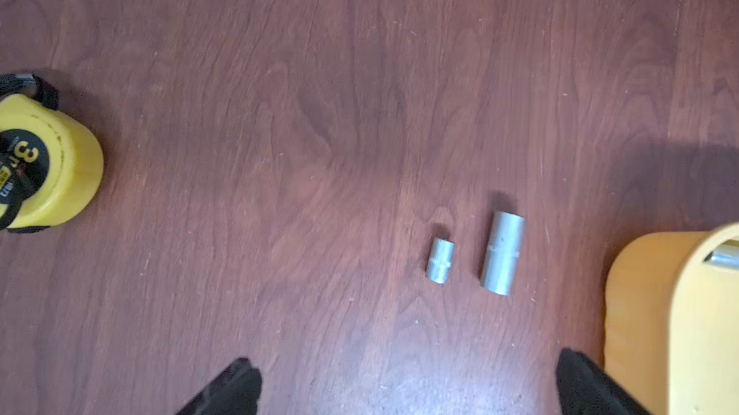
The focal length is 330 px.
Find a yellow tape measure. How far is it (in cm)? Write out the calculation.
Position in the image: (21, 164)
Opposite edges: (24, 73), (24, 232)
Size in the image = 232 - 73 = 159 px
Real size ≈ 8.2 cm
Depth = focal length · real size / size in the image = 330 · 8.2 / 159 = 17.0 cm
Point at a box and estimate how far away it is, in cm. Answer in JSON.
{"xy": [638, 308], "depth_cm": 18.7}
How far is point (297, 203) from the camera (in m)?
0.204
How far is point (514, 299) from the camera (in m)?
0.219
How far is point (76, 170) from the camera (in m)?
0.166
